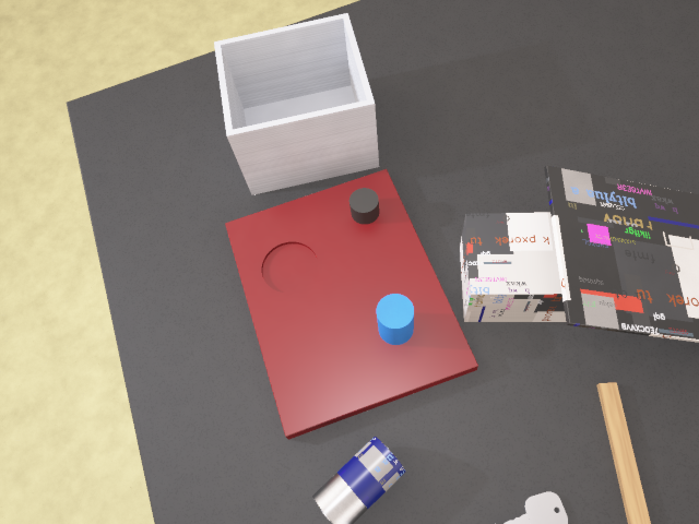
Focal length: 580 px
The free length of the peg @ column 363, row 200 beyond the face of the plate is 2 cm.
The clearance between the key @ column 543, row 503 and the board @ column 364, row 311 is 10 cm.
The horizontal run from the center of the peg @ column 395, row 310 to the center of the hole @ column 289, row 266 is 11 cm.
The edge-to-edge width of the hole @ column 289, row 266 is 5 cm.
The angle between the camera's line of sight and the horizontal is 62 degrees.
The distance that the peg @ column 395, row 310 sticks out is 4 cm.
